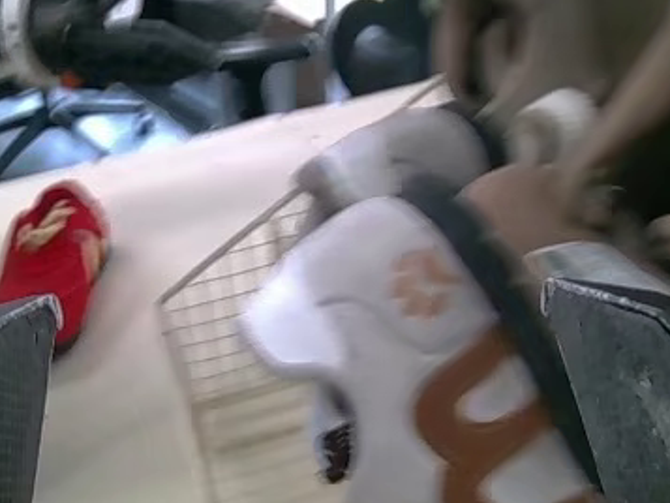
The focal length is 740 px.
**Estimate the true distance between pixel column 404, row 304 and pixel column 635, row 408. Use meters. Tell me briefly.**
About 0.096 metres.

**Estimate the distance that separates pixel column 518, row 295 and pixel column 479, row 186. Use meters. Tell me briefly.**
Around 0.050 metres, point to point.

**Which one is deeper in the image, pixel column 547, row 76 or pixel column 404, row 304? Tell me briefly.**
pixel column 547, row 76

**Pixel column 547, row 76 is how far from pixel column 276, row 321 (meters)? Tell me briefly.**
About 0.124 metres, straight-line.

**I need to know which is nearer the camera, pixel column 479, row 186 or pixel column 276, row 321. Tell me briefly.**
Pixel column 276, row 321 is nearer.

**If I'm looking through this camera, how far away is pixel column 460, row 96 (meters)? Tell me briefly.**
That's 0.287 metres.

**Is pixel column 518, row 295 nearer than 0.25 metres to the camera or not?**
Yes.

